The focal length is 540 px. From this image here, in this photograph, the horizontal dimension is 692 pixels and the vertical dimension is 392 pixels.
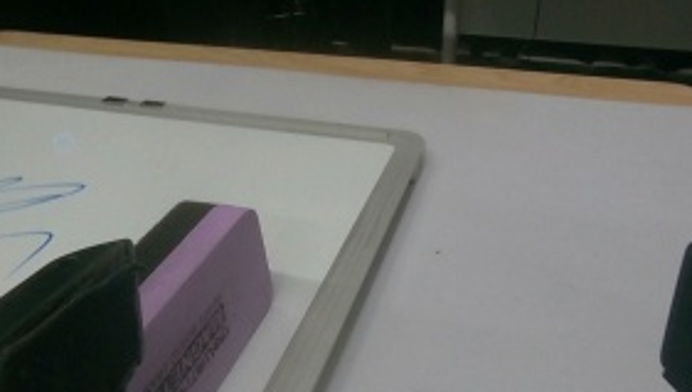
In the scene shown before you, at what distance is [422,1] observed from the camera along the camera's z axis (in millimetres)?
1922

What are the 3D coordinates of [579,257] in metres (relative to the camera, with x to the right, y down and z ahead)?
(0.110, 0.029, 0.249)

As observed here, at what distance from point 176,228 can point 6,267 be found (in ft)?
0.406

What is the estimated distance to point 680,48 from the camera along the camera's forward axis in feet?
5.086

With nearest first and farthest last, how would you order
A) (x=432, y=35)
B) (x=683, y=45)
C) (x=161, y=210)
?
(x=161, y=210), (x=683, y=45), (x=432, y=35)

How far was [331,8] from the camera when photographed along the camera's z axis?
6.923ft

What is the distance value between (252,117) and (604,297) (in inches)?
9.53

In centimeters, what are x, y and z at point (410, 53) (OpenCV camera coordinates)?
(24.0, -53.3, 204.7)

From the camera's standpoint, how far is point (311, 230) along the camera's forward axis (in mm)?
263

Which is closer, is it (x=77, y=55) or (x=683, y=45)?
(x=77, y=55)

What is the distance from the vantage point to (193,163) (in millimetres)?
320

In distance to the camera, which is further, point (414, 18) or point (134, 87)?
point (414, 18)

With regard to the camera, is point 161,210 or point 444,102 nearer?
point 161,210

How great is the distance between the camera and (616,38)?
1.605 metres

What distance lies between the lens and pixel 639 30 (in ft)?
5.155

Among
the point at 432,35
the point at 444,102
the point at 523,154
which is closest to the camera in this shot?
the point at 523,154

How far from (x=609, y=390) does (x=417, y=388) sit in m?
0.069

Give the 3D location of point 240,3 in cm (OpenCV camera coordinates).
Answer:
(-30.8, -55.7, 159.6)

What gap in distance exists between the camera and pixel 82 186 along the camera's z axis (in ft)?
1.008

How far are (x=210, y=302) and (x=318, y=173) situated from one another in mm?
141

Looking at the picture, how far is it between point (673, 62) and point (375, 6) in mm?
1005

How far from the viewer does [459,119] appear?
370 mm

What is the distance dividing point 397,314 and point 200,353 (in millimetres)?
87
